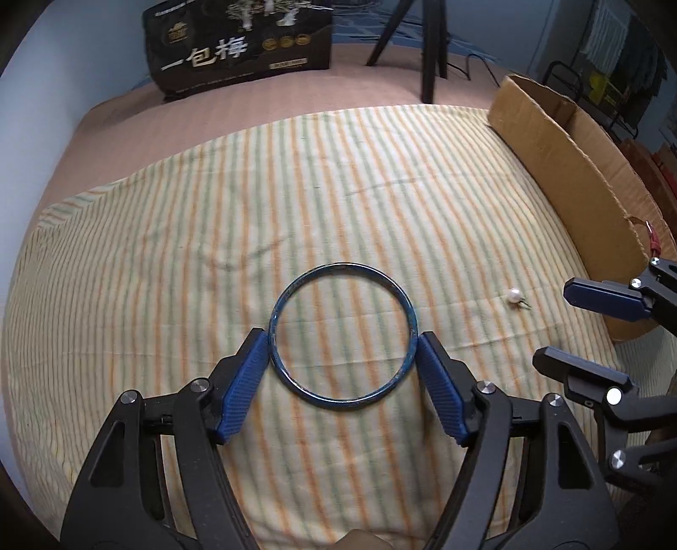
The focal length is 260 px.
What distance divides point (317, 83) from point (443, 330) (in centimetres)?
28.0

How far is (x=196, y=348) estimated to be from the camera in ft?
0.36

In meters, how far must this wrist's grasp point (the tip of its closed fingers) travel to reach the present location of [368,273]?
0.04

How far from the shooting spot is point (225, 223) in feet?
0.47

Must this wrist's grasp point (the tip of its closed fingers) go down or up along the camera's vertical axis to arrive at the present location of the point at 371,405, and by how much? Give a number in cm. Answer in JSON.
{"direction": "down", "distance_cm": 2.7}

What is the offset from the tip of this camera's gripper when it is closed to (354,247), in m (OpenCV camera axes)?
(0.008, -0.045, 0.009)

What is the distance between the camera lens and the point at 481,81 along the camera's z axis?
296mm

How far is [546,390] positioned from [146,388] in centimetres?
22.0

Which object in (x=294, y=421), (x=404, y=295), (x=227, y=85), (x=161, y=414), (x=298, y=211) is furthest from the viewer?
(x=227, y=85)

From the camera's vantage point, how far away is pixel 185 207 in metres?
0.15

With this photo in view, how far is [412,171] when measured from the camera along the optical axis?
0.555ft

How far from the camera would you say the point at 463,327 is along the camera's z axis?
12.0 cm

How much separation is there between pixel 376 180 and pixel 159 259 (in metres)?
0.15

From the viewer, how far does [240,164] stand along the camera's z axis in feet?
0.55

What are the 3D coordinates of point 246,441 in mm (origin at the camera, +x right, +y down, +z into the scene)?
(-42, 79, 93)

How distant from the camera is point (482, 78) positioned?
302 millimetres

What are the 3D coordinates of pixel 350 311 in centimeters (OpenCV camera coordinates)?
(0.6, 2.1, 12.3)

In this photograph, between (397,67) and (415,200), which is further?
(397,67)

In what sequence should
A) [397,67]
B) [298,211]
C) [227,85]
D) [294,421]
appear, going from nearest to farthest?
[294,421] → [298,211] → [227,85] → [397,67]

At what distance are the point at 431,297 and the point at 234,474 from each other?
0.434 ft

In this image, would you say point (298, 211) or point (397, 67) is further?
point (397, 67)

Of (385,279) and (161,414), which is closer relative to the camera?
(161,414)

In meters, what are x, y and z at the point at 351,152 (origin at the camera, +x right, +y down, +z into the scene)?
(0.009, -0.082, 0.175)

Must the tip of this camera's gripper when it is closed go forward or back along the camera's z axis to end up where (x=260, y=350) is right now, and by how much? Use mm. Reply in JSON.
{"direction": "back", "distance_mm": 26}

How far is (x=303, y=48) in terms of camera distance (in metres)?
0.23

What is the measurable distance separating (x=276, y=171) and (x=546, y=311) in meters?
0.20

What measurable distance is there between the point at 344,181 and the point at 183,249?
109 millimetres
